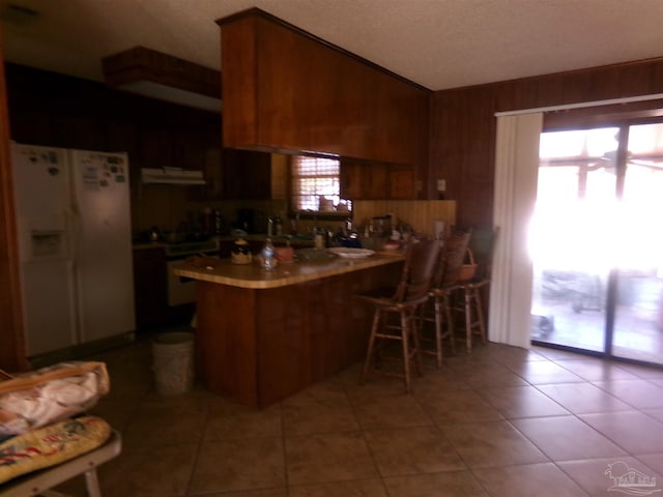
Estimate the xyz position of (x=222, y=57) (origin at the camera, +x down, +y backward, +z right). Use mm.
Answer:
(-1211, -2693, -692)

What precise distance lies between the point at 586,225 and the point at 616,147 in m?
0.72

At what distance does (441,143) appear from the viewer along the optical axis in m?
4.51

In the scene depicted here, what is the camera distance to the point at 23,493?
1.27 m

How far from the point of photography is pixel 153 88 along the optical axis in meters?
3.74

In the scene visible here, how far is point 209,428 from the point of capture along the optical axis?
8.40ft

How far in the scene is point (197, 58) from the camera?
341 centimetres

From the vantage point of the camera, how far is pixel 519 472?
2168mm

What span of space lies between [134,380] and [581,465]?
3.01 m

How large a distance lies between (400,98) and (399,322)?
2116 mm

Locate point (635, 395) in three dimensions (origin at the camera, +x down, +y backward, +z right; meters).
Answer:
(1.07, -3.09, 2.21)

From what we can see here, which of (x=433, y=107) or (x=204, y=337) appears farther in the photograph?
(x=433, y=107)

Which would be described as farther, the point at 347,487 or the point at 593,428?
the point at 593,428

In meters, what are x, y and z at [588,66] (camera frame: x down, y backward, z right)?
(-1.55, -3.62, 2.19)

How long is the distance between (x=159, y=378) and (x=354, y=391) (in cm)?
138

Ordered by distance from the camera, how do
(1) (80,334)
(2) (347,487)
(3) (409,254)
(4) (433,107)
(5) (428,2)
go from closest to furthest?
(2) (347,487) → (5) (428,2) → (3) (409,254) → (1) (80,334) → (4) (433,107)

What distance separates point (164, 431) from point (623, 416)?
2.90m

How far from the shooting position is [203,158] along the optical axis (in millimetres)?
5320

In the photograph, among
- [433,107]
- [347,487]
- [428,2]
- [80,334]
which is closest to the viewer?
[347,487]

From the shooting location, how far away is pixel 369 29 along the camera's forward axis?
112 inches

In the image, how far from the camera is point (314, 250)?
3818mm

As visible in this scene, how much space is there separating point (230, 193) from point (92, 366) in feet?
13.9
